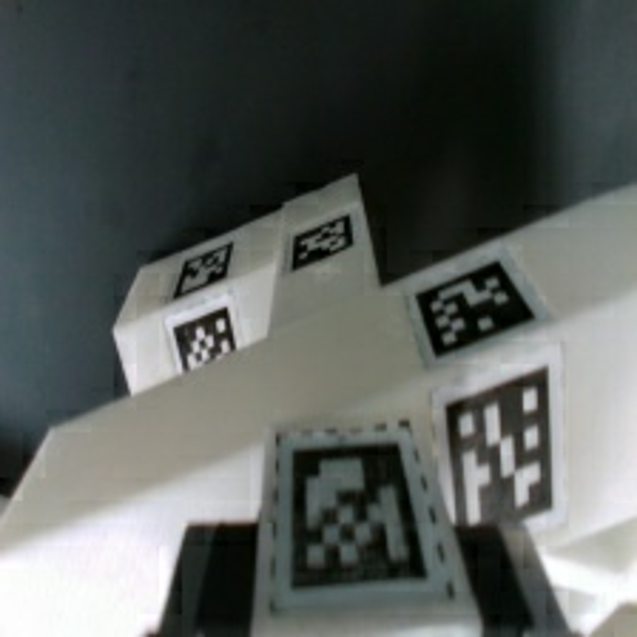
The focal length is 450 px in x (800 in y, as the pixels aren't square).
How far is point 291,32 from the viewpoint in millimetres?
166

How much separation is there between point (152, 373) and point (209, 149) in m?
0.053

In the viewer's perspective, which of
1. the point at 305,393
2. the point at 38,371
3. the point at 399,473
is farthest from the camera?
the point at 38,371

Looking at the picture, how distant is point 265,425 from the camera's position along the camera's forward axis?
93mm

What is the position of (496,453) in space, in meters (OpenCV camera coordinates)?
(0.034, 0.016, 0.089)

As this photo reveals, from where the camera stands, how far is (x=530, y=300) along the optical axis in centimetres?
9.1

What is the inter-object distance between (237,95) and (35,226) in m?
0.088

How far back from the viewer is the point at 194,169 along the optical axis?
0.177 meters

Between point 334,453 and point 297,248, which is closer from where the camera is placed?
point 334,453

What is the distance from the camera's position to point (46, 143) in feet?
0.570

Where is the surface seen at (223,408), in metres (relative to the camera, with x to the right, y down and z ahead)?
(-0.022, 0.012, 0.101)

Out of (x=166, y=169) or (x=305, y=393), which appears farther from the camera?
(x=166, y=169)

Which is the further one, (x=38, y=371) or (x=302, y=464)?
(x=38, y=371)

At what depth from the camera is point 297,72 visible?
0.170 m

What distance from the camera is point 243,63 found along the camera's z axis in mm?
168

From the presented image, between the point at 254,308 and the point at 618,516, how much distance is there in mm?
109

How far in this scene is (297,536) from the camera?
0.066 m

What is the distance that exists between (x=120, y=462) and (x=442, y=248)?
0.132 m

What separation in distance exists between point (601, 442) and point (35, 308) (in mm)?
202

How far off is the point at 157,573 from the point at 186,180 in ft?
0.344

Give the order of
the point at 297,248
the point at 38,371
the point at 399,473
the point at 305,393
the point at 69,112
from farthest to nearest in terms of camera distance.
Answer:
the point at 38,371 → the point at 69,112 → the point at 297,248 → the point at 305,393 → the point at 399,473

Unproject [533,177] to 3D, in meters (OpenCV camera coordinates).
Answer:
(0.084, -0.031, 0.181)

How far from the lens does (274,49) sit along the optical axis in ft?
0.550
